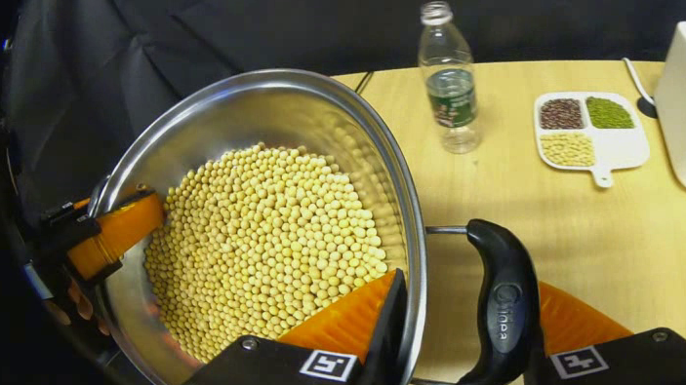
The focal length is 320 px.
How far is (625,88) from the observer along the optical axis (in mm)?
317

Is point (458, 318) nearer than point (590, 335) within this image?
No

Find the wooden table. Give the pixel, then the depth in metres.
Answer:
(652, 250), 0.204 metres

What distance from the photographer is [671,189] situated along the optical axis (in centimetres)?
21.6

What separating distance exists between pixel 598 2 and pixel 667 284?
540 mm

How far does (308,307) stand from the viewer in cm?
18.2

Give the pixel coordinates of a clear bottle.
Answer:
[447,74]

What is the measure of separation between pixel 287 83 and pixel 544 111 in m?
0.362

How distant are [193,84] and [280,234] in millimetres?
945

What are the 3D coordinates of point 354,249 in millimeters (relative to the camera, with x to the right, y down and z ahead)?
(5, 38, 187)

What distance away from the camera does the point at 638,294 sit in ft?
0.634

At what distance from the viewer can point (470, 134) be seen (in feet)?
1.208

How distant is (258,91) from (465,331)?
0.310m

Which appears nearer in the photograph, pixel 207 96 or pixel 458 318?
pixel 207 96

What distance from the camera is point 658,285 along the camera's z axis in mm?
184

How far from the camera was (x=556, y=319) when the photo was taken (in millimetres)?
81

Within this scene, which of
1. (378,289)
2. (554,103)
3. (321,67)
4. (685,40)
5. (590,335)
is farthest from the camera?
(321,67)

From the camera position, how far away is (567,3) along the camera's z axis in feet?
1.137

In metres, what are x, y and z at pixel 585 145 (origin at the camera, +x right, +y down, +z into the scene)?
(0.290, -0.056, 0.293)
